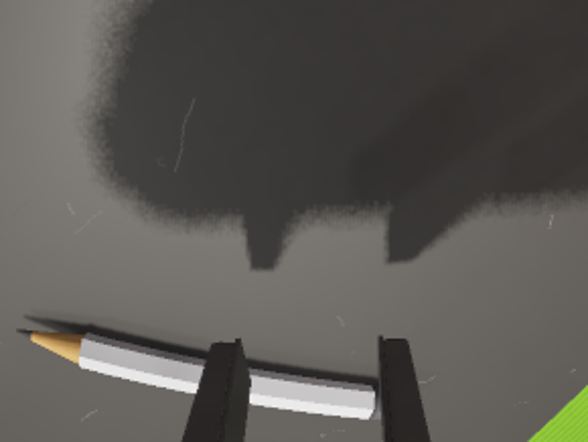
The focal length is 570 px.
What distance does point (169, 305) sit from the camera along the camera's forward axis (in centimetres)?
14.8

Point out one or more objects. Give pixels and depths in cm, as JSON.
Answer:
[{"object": "pencil", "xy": [189, 372], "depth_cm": 15.4}]

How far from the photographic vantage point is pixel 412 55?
104 millimetres

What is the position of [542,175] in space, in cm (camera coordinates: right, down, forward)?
(5.6, -0.9, 12.0)

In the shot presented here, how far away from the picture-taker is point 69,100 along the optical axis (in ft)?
0.373

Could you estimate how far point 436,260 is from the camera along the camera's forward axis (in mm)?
135

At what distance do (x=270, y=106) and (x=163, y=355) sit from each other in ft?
0.268

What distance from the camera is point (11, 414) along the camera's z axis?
0.193m

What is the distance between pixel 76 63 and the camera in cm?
10.8

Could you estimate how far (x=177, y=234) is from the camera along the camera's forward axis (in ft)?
0.438

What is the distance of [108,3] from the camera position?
0.330ft

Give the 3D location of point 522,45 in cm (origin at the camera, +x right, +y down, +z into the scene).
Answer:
(4.5, -3.4, 10.2)
